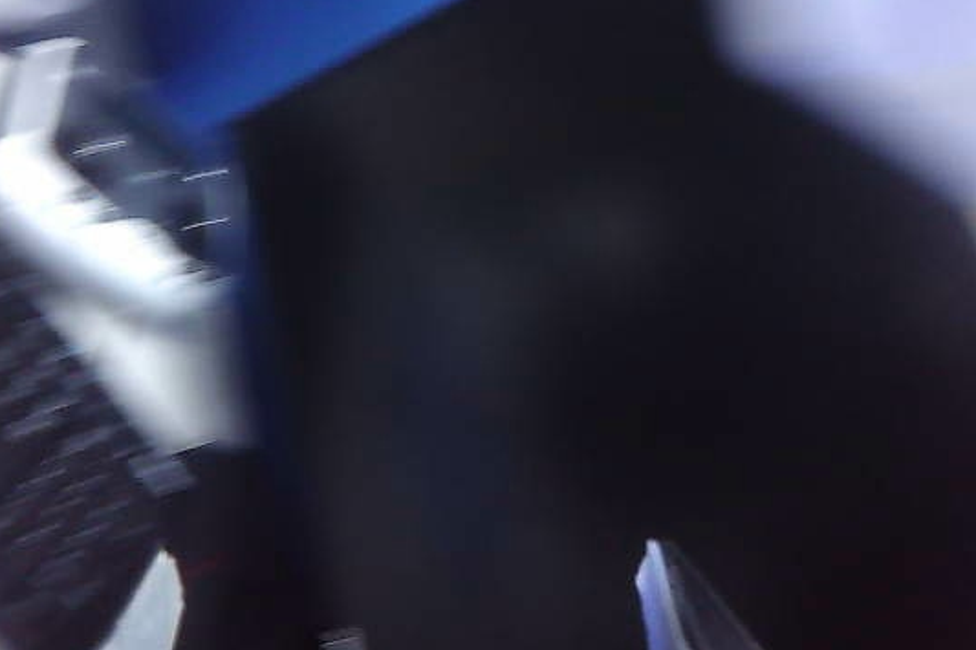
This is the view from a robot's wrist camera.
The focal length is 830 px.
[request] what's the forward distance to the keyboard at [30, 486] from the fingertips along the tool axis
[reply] About 9.0 inches along the axis.
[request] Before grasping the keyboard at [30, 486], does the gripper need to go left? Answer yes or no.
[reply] Yes.
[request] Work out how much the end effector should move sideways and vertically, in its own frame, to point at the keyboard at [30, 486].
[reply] Shift 9.1 inches left and 10.1 inches down.
